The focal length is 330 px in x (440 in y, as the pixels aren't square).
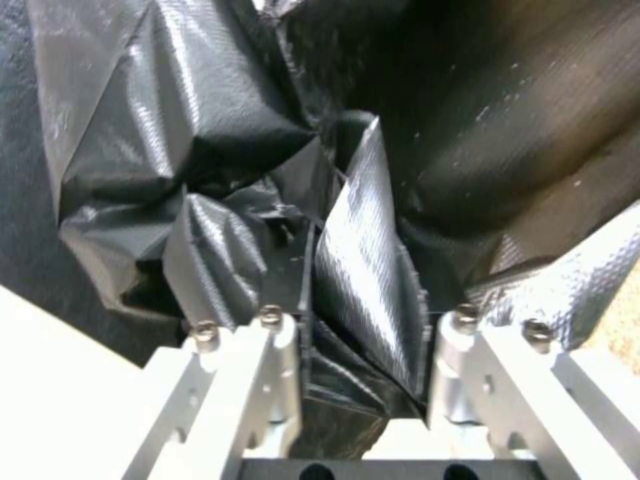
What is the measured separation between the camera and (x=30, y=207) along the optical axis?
15.8 centimetres

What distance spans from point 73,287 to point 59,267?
10 mm

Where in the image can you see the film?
(367, 253)

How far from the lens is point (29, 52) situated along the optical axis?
0.493ft

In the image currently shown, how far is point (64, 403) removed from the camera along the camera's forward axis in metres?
0.204

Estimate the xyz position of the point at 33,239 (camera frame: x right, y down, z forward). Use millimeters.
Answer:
(-143, 0, 160)

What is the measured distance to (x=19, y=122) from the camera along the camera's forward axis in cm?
15.2

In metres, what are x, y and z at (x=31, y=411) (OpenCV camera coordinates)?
(-0.177, 0.078, 0.197)

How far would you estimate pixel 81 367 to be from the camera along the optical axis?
0.205 metres

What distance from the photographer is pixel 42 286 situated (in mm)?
165

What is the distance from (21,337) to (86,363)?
0.035 m

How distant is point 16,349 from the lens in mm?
187

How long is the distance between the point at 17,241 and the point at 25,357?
66 millimetres

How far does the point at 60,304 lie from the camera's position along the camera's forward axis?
6.68 inches

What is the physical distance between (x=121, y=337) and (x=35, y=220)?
0.063m
